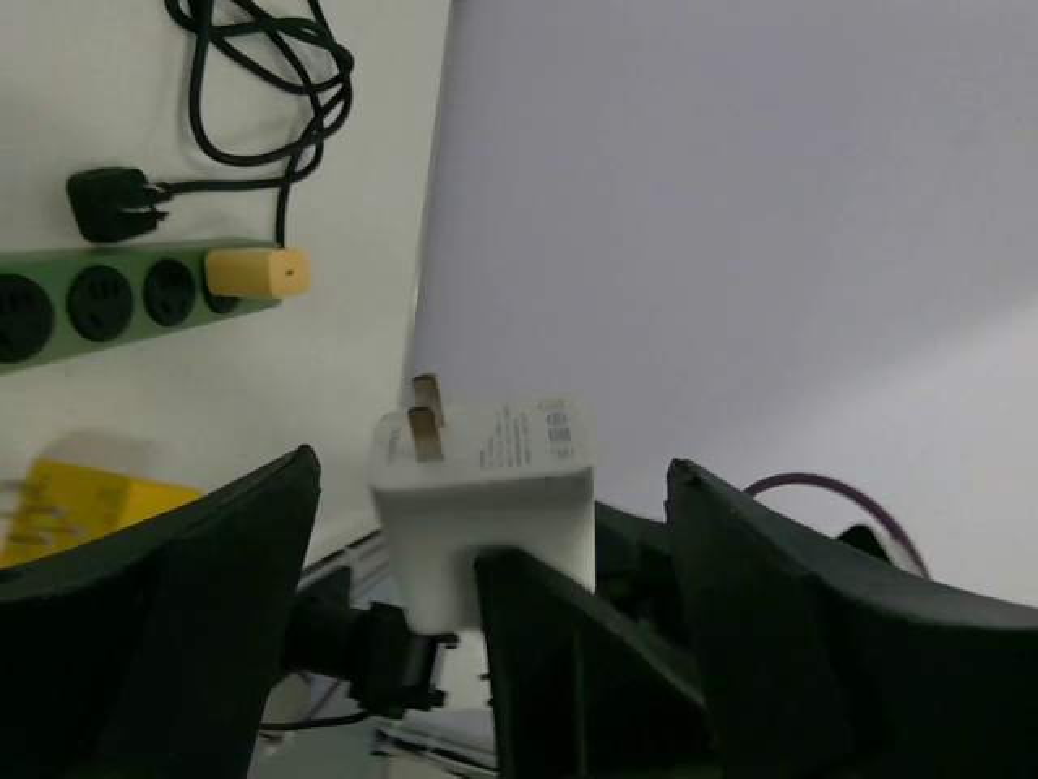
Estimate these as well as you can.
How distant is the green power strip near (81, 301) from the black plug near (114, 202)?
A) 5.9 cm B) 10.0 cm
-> A
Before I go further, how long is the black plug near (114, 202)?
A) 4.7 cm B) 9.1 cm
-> A
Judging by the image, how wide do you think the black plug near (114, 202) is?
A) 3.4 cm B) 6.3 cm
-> A
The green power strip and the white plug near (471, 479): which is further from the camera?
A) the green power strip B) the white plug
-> A
